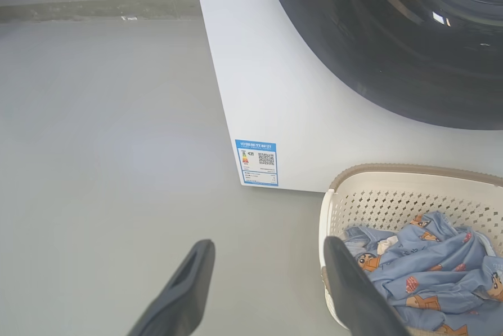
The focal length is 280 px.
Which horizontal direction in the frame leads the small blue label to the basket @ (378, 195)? Right.
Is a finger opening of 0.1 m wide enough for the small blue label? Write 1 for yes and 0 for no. 1
